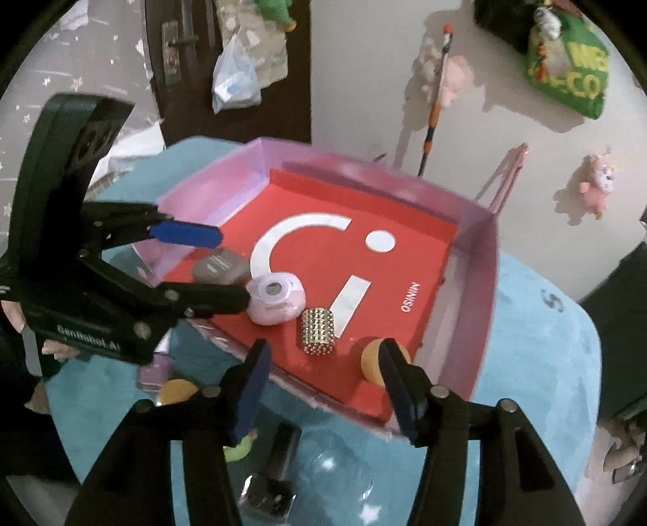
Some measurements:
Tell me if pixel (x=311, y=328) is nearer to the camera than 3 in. No.
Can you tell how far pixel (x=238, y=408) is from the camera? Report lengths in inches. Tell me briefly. Looks like 2.7 in.
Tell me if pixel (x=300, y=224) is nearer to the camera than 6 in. No.
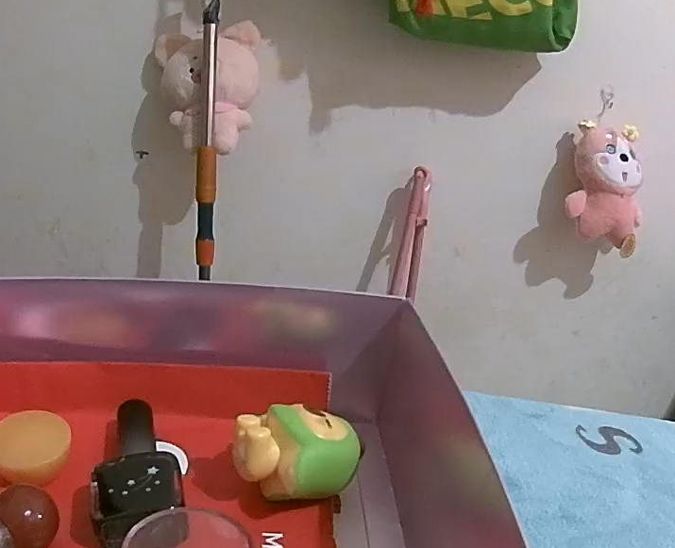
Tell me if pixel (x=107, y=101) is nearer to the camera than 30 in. No.
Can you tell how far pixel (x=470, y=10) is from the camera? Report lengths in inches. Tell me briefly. Looks like 34.0 in.
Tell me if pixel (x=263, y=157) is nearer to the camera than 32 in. No.
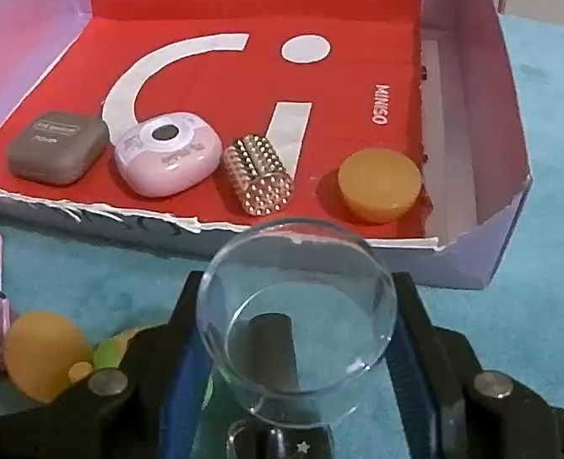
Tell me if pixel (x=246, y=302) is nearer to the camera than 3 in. No.
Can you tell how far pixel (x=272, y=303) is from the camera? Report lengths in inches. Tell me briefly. Looks like 3.9 in.
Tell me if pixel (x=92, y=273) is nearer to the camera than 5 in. No.
